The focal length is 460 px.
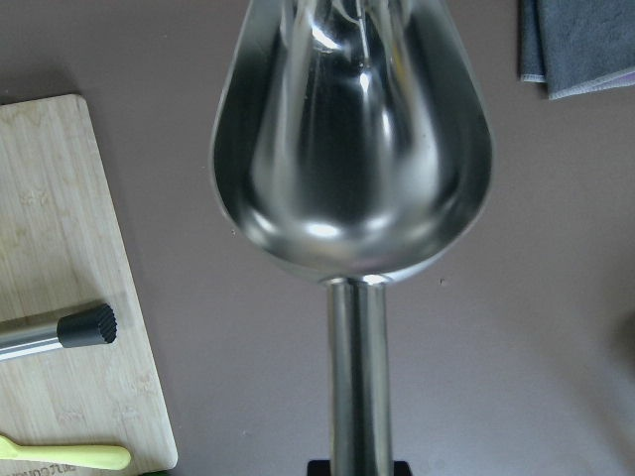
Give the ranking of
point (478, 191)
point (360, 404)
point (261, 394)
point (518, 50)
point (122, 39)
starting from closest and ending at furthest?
point (360, 404) → point (478, 191) → point (122, 39) → point (518, 50) → point (261, 394)

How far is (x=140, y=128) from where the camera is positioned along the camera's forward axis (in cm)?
37.0

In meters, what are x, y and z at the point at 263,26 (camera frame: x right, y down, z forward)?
(-0.015, -0.058, 0.127)

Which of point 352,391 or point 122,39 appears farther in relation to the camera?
point 122,39

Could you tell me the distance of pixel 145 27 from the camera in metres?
0.35

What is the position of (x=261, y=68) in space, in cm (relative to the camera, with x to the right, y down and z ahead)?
(-1.6, -4.7, 12.7)

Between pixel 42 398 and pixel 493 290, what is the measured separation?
0.41 meters

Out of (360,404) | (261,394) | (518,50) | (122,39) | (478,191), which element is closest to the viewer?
(360,404)

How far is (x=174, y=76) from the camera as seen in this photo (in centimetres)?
36.5

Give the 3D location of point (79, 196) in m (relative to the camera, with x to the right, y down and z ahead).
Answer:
(-0.187, -0.031, 0.360)

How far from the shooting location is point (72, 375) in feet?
1.27

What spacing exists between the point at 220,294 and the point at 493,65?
1.005 ft

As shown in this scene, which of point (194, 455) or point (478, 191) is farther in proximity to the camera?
point (194, 455)

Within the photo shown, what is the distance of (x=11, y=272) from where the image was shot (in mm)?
364

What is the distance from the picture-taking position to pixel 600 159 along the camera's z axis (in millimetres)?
417

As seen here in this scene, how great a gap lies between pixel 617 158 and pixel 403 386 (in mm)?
290

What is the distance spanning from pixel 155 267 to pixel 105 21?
0.649 feet

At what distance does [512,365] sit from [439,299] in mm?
105

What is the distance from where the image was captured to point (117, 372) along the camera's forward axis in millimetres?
392

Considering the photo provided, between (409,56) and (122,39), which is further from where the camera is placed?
(122,39)

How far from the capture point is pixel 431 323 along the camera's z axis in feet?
1.42

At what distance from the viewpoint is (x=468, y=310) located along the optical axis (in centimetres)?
43.3

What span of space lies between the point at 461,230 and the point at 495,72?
31.5cm
